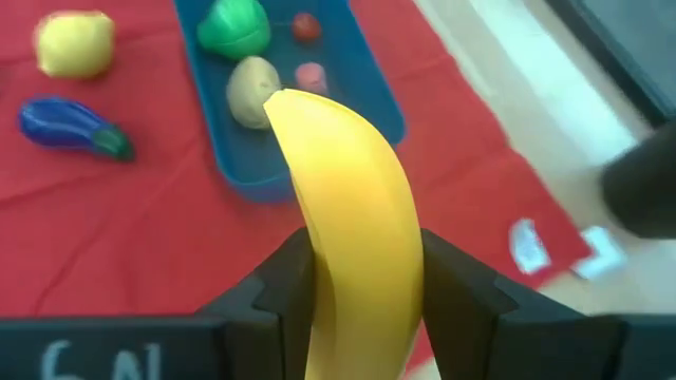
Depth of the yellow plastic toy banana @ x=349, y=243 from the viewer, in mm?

Estimated at 85mm.

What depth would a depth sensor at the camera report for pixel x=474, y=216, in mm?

Estimated at 294mm.

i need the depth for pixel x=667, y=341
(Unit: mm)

Approximately 33mm.

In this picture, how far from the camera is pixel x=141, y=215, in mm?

Roughly 250mm.

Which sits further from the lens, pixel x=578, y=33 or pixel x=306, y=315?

It would be pixel x=578, y=33.

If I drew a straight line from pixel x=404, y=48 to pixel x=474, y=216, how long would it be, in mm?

I get 186mm.

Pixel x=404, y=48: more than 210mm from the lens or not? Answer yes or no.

yes

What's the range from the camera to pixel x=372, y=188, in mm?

That's 85mm.

